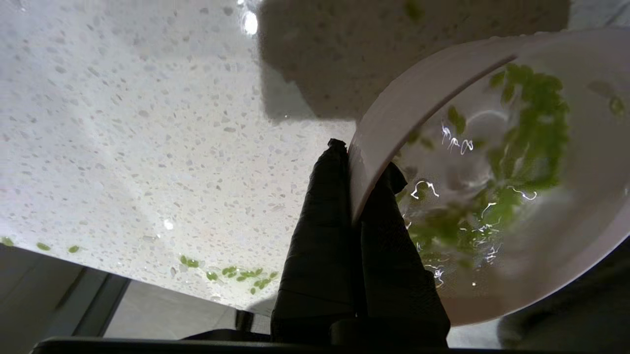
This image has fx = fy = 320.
**Is the surface at x=477, y=33 more than 250 millimeters from where the picture was taken?
a. No
b. Yes**
a

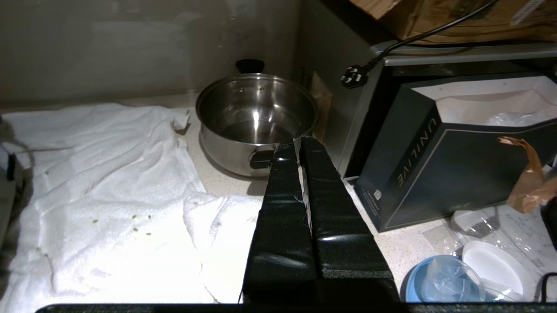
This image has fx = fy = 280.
**Is the surface at x=90, y=74 more than 280 millimeters from where the picture was taken?
a. No
b. Yes**
b

